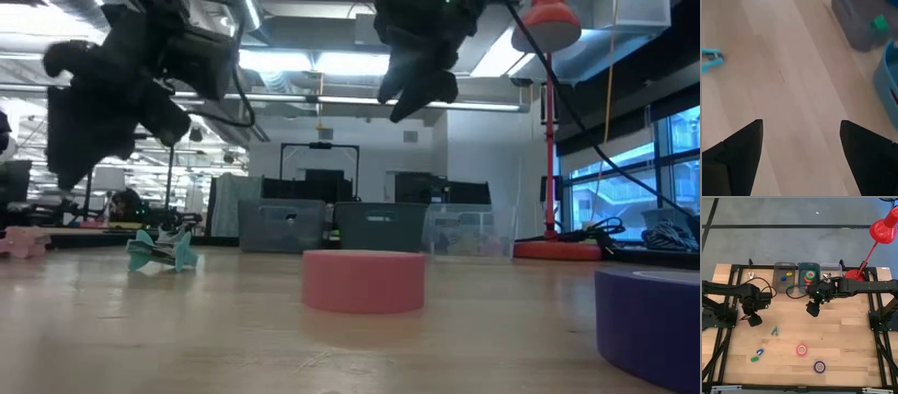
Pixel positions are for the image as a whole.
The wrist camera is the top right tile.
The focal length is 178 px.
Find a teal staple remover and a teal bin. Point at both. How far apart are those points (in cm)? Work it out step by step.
Teal staple remover: pixel (706, 57), depth ≈ 31.7 cm
Teal bin: pixel (885, 81), depth ≈ 22.5 cm
Offset across the image ≈ 27.6 cm
Depth offset = 31.7 - 22.5 = 9.2 cm
Distance = sqrt(offset across the image^2 + depth offset^2) = sqrt(27.6^2 + 9.2^2) = 29.1 cm
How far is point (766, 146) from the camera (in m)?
0.284
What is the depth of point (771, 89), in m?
0.304
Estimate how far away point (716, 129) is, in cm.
30.0
